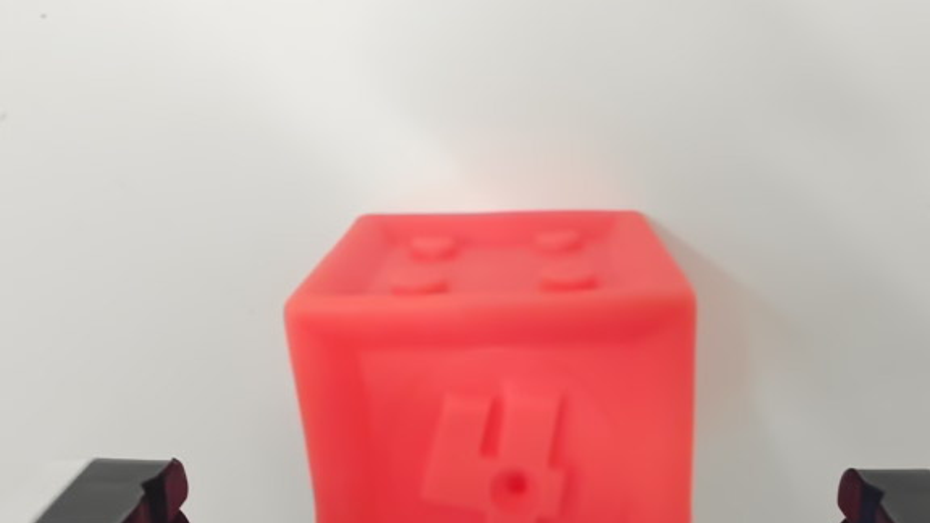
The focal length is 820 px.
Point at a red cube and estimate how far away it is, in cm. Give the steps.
Location: (493, 362)
Edge pixels: (305, 431), (691, 422)
Apparent size = √((691 − 305)² + (431 − 422)²) = 386 px
Actual size ≈ 5.3 cm
Depth = focal length × actual size / apparent size = 820 × 5.3 / 386 = 11.3 cm
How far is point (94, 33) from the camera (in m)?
0.144
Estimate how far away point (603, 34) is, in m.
0.145
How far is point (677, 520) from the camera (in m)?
0.117
